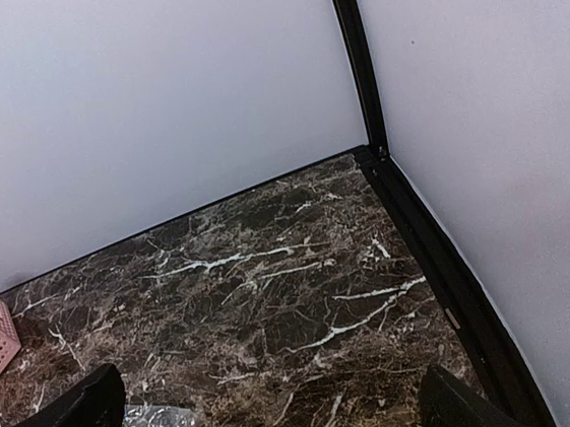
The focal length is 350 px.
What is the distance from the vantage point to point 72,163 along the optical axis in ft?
1.824

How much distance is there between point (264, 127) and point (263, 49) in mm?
140

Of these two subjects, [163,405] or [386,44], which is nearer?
[163,405]

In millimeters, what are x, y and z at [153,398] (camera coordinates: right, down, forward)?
(-169, 242, 388)

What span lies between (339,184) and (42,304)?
2.140ft

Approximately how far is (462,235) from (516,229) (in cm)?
13.2

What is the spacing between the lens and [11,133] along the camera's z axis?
0.486 metres

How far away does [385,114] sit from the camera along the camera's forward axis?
0.565 meters

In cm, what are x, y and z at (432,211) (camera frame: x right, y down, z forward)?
(22.5, -0.3, 50.0)

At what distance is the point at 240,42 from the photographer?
0.493 meters

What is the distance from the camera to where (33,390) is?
0.439 m

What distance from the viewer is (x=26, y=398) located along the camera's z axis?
0.431 meters

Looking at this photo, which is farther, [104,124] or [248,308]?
[104,124]

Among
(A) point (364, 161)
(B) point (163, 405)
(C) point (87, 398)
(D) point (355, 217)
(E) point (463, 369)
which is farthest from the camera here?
(A) point (364, 161)

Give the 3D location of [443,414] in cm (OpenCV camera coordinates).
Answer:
(4.4, 5.5, 7.8)

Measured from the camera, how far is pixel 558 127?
184 mm

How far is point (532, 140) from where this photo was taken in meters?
0.220

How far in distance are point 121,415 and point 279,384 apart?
30.4cm

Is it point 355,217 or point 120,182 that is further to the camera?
point 120,182

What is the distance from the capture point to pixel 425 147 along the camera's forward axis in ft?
1.501

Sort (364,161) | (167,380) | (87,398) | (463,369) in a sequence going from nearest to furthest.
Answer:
(87,398) → (463,369) → (167,380) → (364,161)

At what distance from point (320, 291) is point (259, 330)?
92 mm

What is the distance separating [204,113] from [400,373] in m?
0.482
